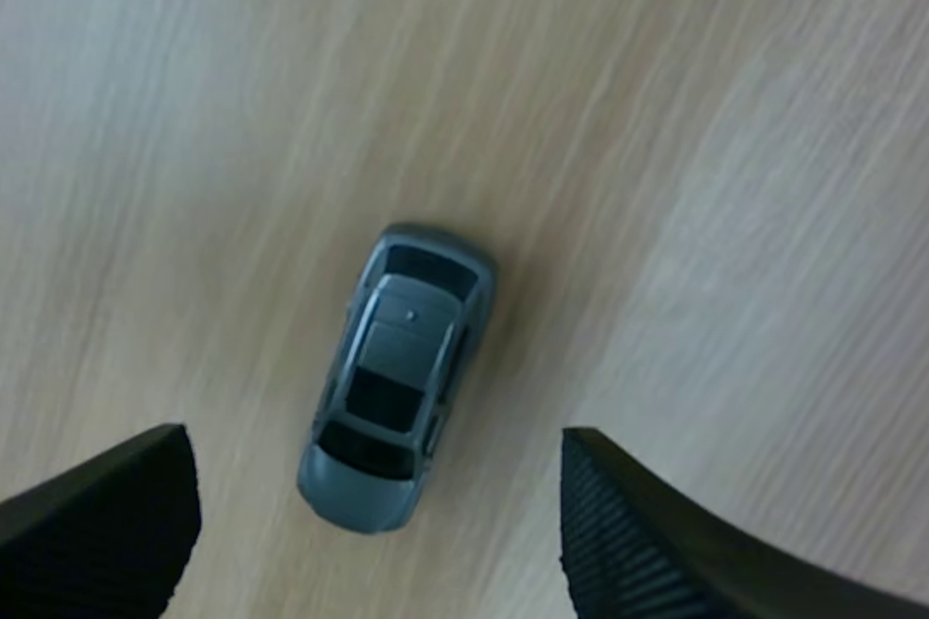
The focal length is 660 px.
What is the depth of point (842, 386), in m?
0.145
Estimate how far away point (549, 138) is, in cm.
13.4
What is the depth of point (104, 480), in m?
0.086
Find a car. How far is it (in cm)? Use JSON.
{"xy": [423, 297], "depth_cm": 12.6}
